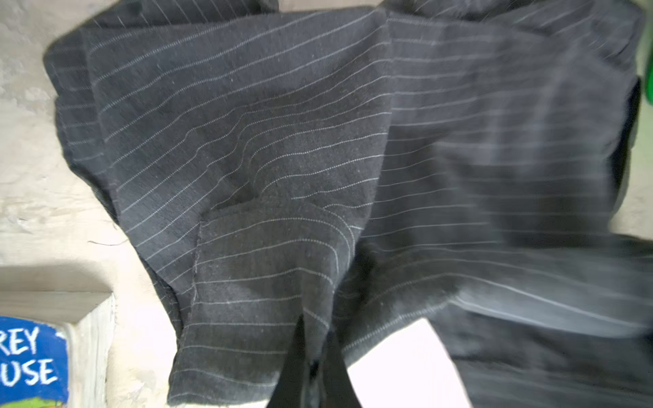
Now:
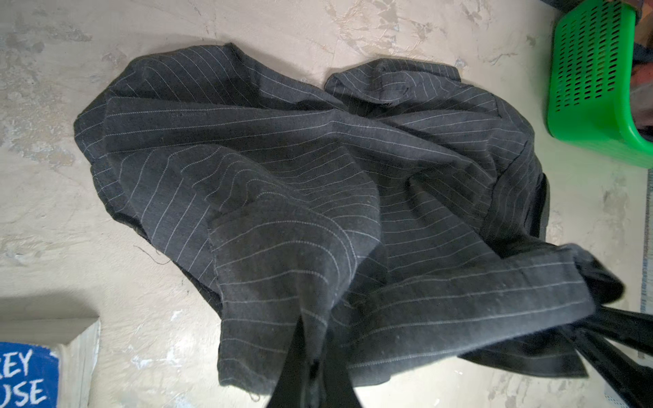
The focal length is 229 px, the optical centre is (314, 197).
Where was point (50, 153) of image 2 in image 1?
[46, 102]
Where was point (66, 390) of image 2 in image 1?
[78, 371]
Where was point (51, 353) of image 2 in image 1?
[58, 333]
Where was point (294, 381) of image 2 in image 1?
on the gripper
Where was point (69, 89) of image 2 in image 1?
[62, 22]
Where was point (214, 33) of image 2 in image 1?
out of view
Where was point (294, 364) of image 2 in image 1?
on the gripper
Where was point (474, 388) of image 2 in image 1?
hidden
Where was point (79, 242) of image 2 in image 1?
[86, 208]
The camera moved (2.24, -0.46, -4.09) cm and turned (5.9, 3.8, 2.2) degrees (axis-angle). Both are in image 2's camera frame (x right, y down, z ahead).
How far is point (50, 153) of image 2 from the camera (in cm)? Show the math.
Match in image 1: (46, 102)
Lens distortion: small
With the camera's turn undone = (46, 102) rotated by (-5.9, -3.8, -2.2) degrees = (15, 133)
Disparity in x = 15 − 50 = -35 px
Pixels from centre = 15 − 314 = -299 px
Depth = (focal length × move right − pixels from centre × move ahead) ÷ disparity = (229 × 2.24 − (-299) × (-4.09)) ÷ (-35) = (512.96 − 1222.91) ÷ (-35) = -709.95 ÷ (-35) = 20.3 cm
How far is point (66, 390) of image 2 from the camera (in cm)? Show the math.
Match in image 1: (78, 371)
Lens distortion: small, but non-square pixels can throw off triangulation
Depth ≈ 17.4 cm
